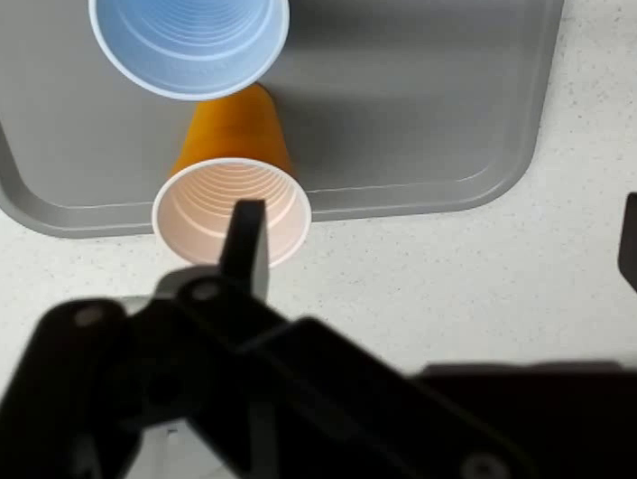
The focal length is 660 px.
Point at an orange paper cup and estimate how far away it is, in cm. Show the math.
Pixel: (228, 158)
Opposite edges: (153, 214), (289, 164)
Size in pixels = sqrt((289 - 153)**2 + (214 - 164)**2) = 145 px
Physical size ~ 8.4 cm
Distance = focal length * physical size / size in pixels = 660 * 8.4 / 145 = 38.2 cm
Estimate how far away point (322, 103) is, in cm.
48.6
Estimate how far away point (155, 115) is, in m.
0.481
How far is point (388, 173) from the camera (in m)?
0.529
